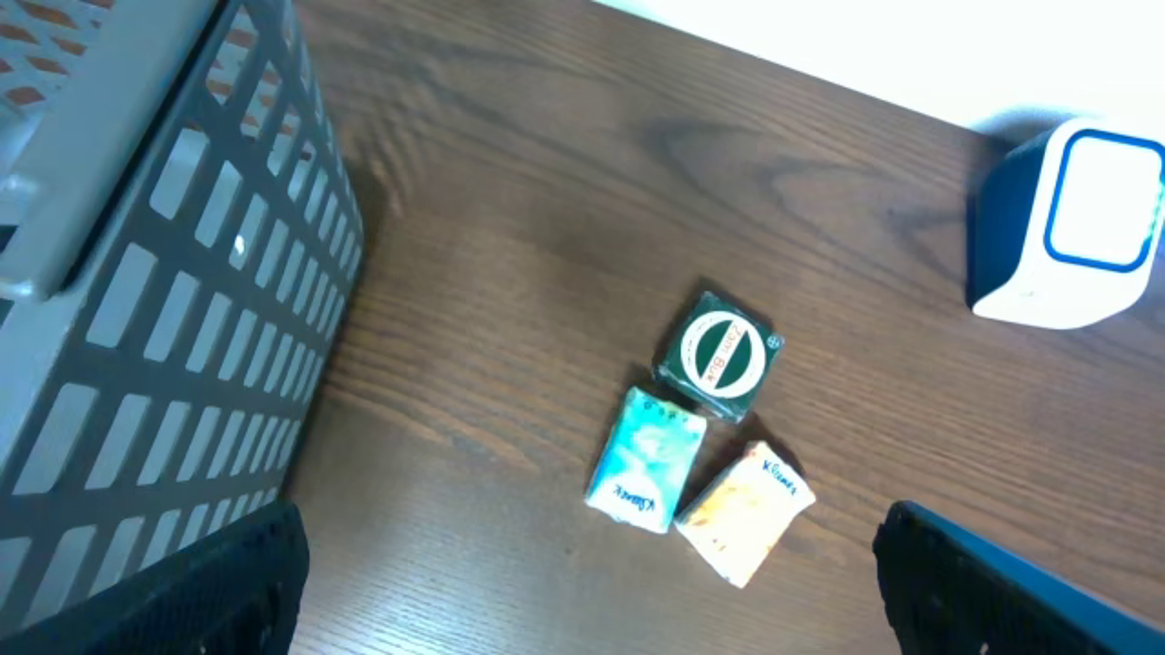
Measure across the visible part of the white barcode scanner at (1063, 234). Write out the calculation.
Physical span ≈ 14.5 cm
Edges: (1055, 328), (1074, 120)
Span in the image = √((1074 - 1055)² + (328 - 120)²) = 209 px
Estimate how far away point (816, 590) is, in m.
0.376
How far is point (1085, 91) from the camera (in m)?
0.405
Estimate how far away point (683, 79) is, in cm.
45.3
